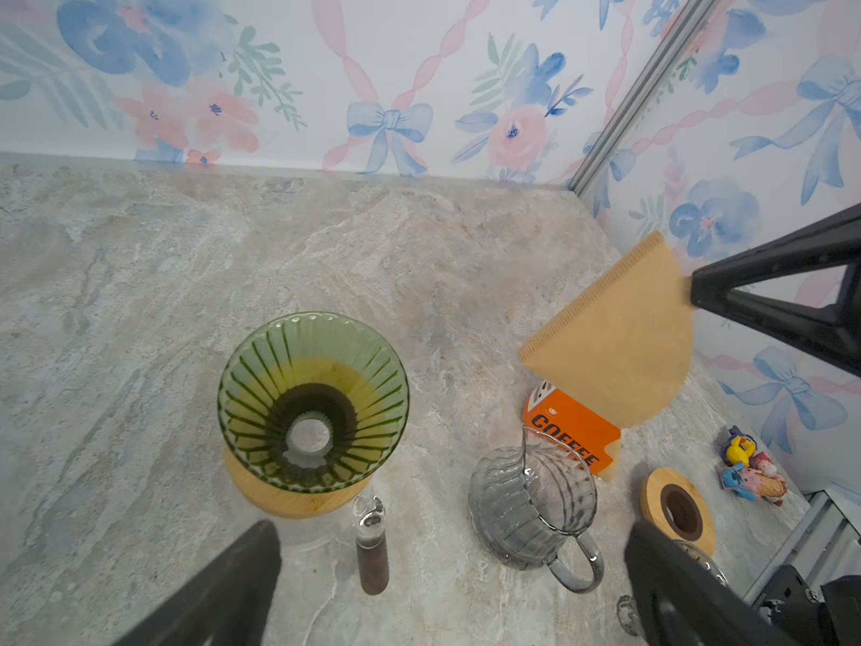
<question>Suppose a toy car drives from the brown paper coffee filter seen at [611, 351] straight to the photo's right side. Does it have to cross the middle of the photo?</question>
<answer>no</answer>
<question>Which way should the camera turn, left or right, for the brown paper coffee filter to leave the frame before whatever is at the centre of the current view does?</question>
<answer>left</answer>
